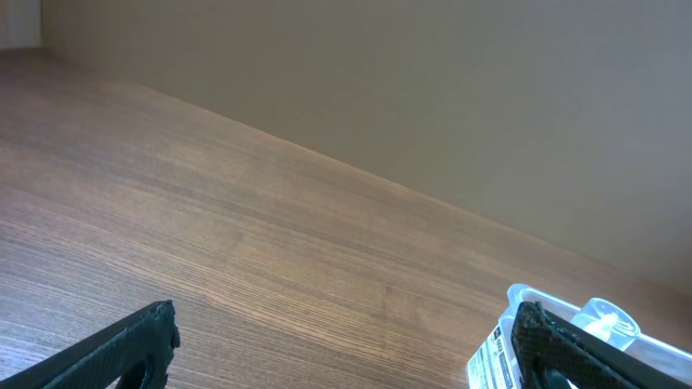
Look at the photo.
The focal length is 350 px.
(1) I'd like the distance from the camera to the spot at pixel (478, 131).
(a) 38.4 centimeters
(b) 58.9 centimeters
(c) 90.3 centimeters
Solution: (b) 58.9 centimeters
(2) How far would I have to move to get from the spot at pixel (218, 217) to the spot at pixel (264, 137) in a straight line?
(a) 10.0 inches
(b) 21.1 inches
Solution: (a) 10.0 inches
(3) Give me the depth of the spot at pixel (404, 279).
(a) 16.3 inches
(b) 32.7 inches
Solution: (a) 16.3 inches
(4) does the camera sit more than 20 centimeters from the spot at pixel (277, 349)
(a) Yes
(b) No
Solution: (a) Yes
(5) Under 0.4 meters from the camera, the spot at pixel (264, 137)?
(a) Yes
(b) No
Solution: (b) No
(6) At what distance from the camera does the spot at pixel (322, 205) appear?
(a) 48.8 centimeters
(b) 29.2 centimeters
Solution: (a) 48.8 centimeters
